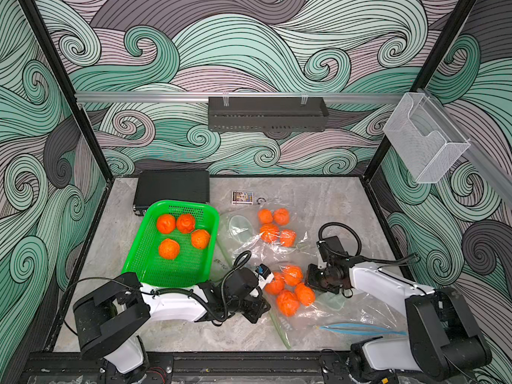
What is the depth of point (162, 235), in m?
1.03
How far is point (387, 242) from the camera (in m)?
1.03
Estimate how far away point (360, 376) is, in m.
0.67
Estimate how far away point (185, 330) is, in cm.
81.8
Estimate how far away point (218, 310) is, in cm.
62.9
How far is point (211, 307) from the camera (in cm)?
59.9
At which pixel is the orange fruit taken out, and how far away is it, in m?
(166, 223), 0.987 m
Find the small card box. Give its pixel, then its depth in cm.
(238, 198), 113.5 cm
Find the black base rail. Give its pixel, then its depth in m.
(159, 366), 0.746 m
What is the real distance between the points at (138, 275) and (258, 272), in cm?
41.1
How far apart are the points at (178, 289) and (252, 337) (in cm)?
38.0
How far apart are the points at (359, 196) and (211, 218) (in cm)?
65.7
